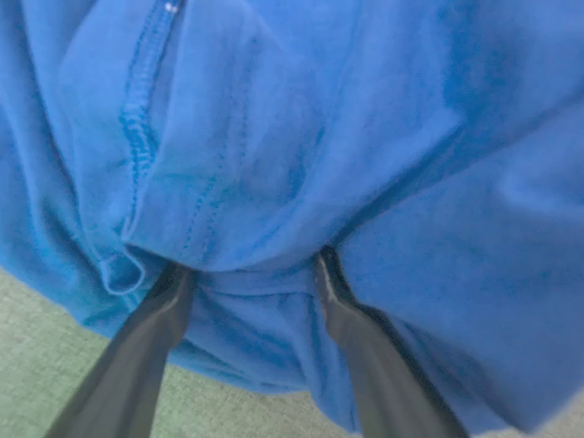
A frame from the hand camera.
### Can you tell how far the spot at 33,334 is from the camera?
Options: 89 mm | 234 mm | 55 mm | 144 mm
89 mm

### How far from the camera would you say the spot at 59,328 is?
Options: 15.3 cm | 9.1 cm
9.1 cm

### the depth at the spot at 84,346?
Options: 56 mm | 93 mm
93 mm

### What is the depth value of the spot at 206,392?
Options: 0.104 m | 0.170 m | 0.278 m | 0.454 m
0.104 m

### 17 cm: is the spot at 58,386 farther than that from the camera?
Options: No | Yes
No

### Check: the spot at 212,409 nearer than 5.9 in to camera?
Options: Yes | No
Yes

